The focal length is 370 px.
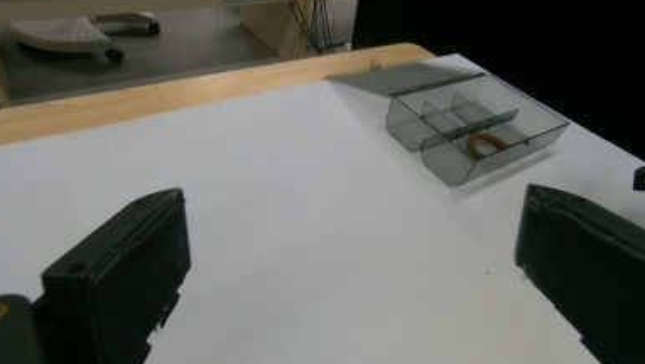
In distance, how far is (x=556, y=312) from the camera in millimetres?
289

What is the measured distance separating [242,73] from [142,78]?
1.199 metres

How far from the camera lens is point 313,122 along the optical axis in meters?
0.423

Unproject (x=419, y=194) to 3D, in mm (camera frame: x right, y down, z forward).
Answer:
(95, 12, 363)

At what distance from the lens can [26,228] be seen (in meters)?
0.262

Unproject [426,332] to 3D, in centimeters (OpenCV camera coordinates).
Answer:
(7.3, 10.6, 25.8)

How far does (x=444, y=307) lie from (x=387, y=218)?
9.0 centimetres

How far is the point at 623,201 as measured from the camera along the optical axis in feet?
1.345

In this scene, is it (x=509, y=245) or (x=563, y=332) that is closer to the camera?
(x=563, y=332)

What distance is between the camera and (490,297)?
0.289m

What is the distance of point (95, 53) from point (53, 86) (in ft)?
0.994

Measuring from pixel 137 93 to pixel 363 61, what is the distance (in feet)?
1.140

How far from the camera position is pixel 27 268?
0.241m

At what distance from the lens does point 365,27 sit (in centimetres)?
145.0

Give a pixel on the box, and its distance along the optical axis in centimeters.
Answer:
(438,159), 37.9 centimeters

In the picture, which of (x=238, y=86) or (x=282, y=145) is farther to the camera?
(x=238, y=86)

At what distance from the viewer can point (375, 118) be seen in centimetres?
45.0

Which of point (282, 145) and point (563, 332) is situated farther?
point (282, 145)
